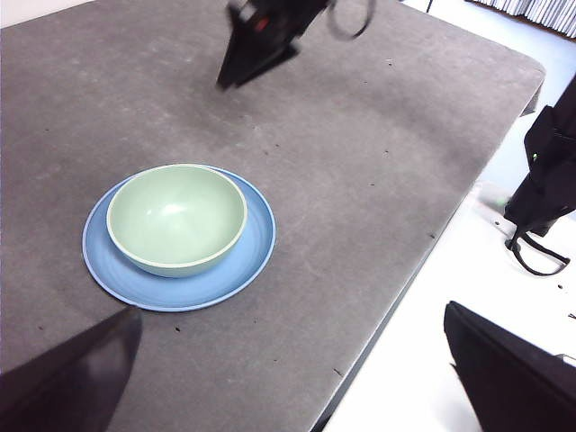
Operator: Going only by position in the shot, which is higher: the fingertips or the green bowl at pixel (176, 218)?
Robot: The green bowl at pixel (176, 218).
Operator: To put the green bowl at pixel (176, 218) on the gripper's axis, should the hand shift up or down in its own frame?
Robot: Down.
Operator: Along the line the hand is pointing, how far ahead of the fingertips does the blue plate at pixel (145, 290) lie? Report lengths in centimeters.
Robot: Approximately 25.9cm.
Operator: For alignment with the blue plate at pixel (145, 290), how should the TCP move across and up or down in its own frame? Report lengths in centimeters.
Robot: Left by 15.3cm and down by 14.5cm.
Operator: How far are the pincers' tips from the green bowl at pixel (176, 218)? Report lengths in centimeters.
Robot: Approximately 38.7cm.
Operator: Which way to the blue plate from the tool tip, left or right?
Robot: Left.
